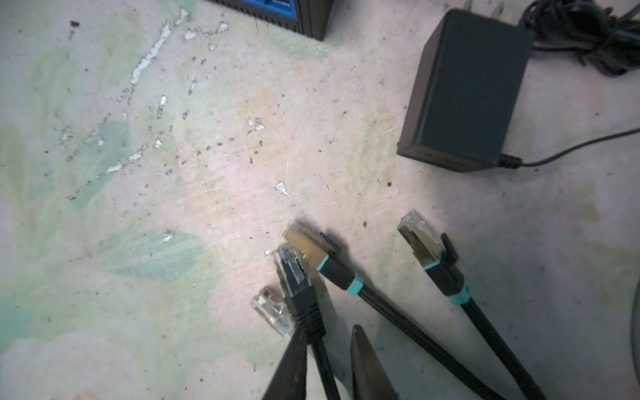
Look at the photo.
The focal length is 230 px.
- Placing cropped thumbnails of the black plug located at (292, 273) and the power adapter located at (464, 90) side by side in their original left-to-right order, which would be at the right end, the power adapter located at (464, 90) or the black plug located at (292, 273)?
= the power adapter
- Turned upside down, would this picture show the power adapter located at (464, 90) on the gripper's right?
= no
